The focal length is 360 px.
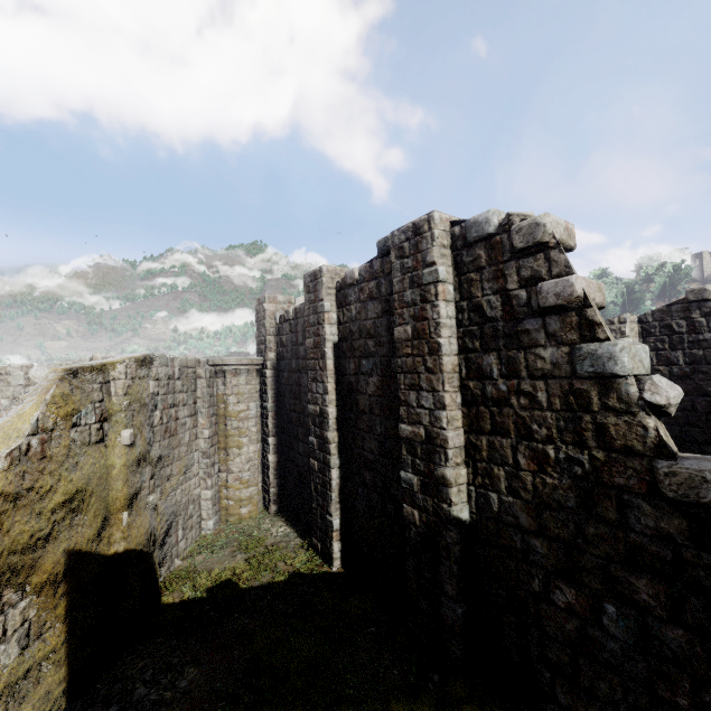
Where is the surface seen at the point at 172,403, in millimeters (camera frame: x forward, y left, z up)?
(10854, 5542, -1455)

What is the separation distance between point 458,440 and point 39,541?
7.23 meters

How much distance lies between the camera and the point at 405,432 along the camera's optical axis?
23.7 ft

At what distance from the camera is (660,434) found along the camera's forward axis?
13.8ft

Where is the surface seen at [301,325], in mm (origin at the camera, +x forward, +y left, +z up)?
(12286, 1851, 1043)

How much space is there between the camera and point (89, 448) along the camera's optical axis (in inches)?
282

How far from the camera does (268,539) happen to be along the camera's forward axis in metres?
11.9

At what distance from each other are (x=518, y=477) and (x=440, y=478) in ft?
4.42

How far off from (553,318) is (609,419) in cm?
153

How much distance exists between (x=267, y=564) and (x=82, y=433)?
241 inches

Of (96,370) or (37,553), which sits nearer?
(37,553)

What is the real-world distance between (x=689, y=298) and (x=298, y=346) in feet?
40.6

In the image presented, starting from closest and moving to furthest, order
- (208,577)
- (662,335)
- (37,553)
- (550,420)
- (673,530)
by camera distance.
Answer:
(673,530) → (550,420) → (37,553) → (208,577) → (662,335)

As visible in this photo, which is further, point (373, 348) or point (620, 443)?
point (373, 348)

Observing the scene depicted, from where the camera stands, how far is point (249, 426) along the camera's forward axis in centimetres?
1396

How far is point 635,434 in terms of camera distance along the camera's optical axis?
4397 millimetres

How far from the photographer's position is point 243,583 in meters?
9.55

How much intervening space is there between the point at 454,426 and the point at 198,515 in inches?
409

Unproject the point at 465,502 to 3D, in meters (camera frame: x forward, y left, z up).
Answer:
(6.45, -1.97, -2.64)

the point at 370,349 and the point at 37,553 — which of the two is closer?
the point at 37,553

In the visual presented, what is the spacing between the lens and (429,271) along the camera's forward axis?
262 inches

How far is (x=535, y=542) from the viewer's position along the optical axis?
544 cm

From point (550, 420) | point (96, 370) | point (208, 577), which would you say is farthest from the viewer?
point (208, 577)
